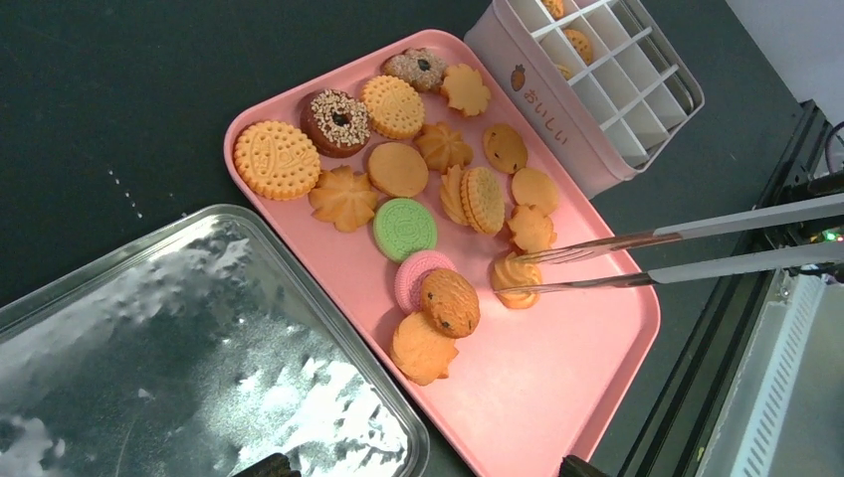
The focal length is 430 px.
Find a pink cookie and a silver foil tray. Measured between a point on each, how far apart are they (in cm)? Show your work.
Pink cookie: at (426, 260), depth ≈ 26.9 cm
Silver foil tray: at (188, 365), depth ≈ 20.8 cm
Offset in the image plane ≈ 12.5 cm
Depth offset = 26.9 − 20.8 = 6.1 cm
Distance = √(offset in the image plane² + depth offset²) = √(12.5² + 6.1²) = 13.9 cm
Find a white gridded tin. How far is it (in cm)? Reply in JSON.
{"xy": [607, 116], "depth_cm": 35.2}
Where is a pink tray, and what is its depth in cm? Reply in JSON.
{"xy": [543, 368], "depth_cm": 30.3}
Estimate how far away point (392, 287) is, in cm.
26.8
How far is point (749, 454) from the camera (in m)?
0.37
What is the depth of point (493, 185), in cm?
30.3
